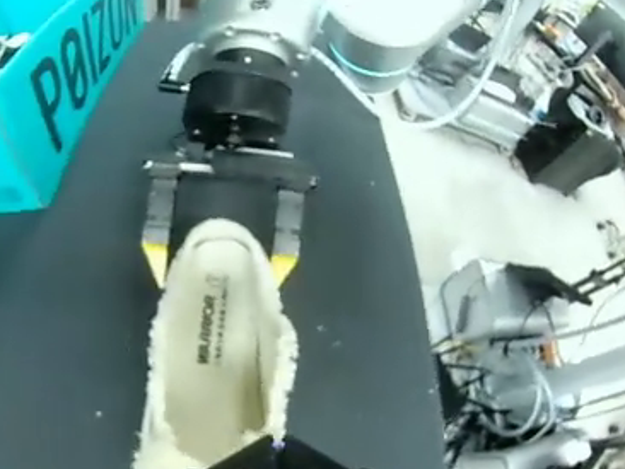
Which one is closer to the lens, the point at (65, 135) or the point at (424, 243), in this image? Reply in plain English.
It's the point at (65, 135).
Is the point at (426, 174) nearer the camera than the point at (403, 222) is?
nope
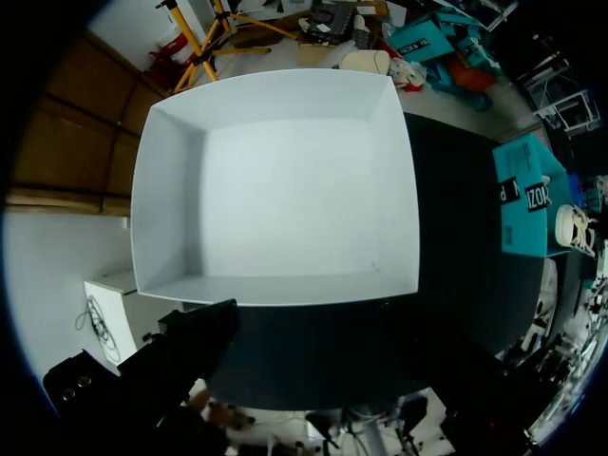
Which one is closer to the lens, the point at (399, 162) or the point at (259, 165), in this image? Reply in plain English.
It's the point at (399, 162).
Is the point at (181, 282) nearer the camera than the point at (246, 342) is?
yep
